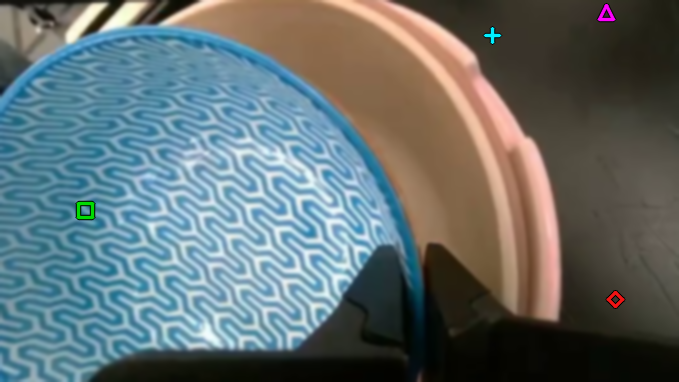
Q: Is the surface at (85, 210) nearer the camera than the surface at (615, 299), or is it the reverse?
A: the surface at (85, 210)
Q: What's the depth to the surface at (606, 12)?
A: approximately 224 mm
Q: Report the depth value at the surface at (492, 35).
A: approximately 255 mm
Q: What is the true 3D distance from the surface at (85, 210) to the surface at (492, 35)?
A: approximately 237 mm
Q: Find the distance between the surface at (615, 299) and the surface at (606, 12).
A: approximately 154 mm
